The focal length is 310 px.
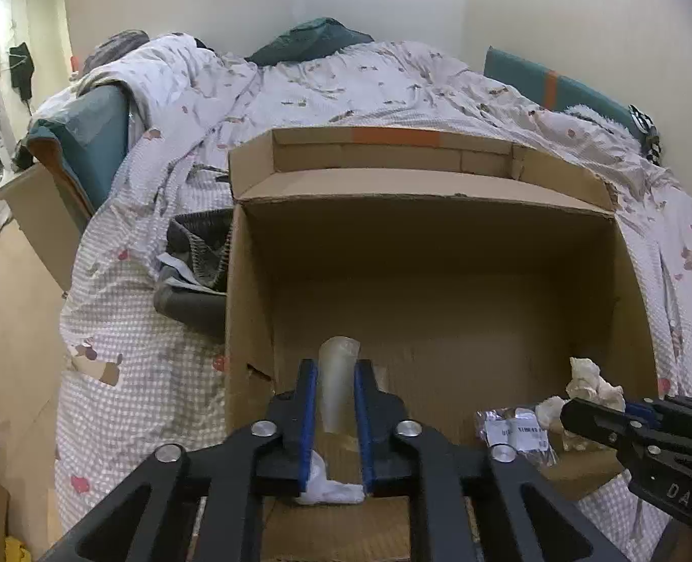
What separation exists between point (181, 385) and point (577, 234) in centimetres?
35.4

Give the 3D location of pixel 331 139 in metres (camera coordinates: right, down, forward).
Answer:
(-0.014, -0.151, 0.309)

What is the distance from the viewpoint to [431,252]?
0.734ft

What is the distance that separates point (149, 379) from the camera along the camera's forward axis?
0.741ft

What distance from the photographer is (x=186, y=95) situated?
0.604 meters

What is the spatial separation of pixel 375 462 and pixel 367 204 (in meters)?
0.134

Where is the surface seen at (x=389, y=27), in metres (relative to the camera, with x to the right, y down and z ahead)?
(0.237, -1.301, 1.200)

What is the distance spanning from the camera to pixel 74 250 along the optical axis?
577 millimetres

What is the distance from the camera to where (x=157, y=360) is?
236 millimetres

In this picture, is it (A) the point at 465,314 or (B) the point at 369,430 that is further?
(A) the point at 465,314

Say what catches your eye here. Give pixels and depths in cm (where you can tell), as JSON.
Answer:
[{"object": "open cardboard box", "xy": [438, 256], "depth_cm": 23.0}, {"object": "dark grey garment", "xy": [197, 269], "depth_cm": 28.8}, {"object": "rumpled duvet", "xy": [338, 77], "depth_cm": 94.8}, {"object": "clear plastic packet", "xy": [516, 432]}]

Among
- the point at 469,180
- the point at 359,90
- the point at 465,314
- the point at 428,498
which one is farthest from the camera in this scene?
the point at 359,90

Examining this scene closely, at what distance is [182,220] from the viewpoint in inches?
12.38

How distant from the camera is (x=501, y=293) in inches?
10.22

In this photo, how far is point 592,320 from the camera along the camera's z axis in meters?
0.212

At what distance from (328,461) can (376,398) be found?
0.141m

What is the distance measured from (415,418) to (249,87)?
1040 millimetres

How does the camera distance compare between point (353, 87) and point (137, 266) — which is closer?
point (137, 266)
